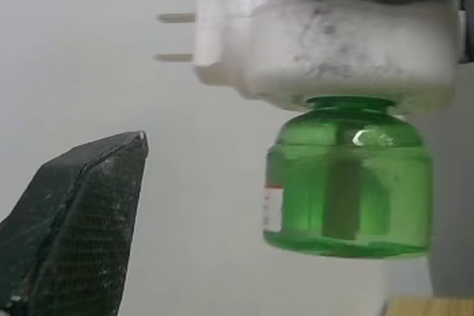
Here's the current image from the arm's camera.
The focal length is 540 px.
From this photo, how wide is the green liquid bottle in inches?
1.5 inches, roughly.
Could you estimate how far the green liquid bottle is from the camera in inches?
Estimated at 4.7 inches.
